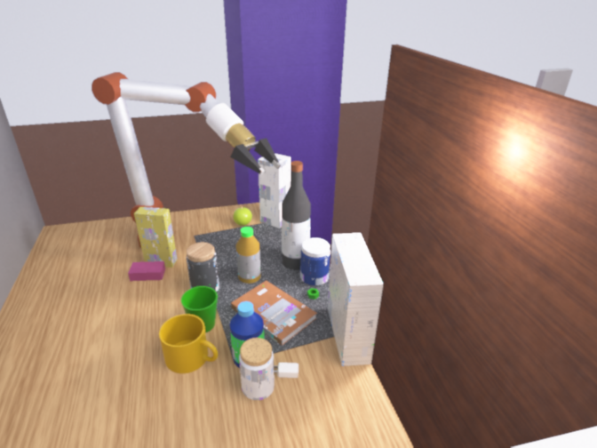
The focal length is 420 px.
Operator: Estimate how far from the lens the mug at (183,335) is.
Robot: 91.0 centimetres
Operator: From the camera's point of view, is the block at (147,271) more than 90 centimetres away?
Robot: yes
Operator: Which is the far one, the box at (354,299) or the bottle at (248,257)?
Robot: the bottle
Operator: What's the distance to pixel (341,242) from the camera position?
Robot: 88.3 centimetres
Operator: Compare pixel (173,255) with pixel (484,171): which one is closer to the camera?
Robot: pixel (484,171)
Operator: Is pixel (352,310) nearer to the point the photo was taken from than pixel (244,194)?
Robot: yes
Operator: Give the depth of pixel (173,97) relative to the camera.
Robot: 105.6 centimetres
